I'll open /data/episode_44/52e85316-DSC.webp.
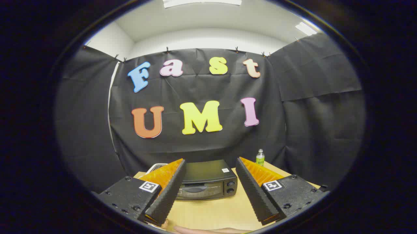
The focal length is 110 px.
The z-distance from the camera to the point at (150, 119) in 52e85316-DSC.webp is 0.817 m.
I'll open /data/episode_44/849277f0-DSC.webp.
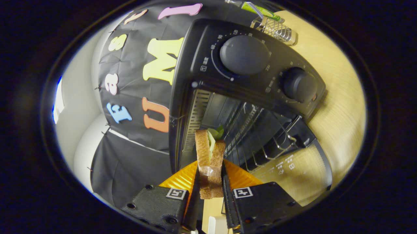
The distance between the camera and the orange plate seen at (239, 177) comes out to 0.090 m.
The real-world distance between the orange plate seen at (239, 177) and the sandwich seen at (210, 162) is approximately 0.038 m.
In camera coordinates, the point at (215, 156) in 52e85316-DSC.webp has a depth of 0.847 m.
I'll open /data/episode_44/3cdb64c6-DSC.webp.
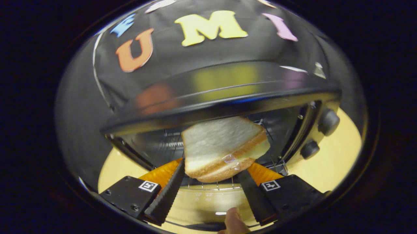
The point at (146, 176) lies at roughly 0.084 m from the camera.
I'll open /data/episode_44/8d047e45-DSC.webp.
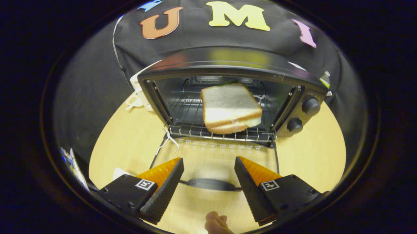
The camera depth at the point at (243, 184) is 0.099 m.
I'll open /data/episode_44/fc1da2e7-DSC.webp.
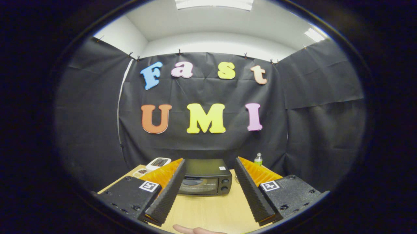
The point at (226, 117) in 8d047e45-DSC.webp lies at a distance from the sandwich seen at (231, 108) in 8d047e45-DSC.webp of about 0.022 m.
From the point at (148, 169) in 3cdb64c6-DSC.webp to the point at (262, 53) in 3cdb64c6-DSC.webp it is 0.647 m.
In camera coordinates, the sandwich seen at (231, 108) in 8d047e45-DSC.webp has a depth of 0.183 m.
